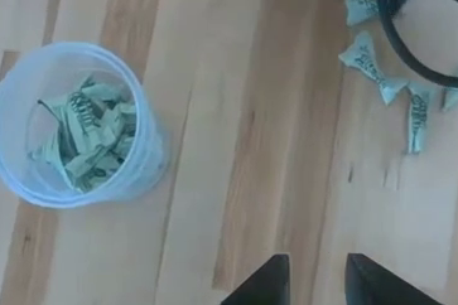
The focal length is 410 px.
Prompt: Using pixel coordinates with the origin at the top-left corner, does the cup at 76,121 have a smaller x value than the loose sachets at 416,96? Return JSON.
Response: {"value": "yes"}

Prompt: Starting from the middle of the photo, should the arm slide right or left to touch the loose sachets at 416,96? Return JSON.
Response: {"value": "right"}

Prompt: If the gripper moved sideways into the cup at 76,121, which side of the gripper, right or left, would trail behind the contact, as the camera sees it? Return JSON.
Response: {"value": "right"}

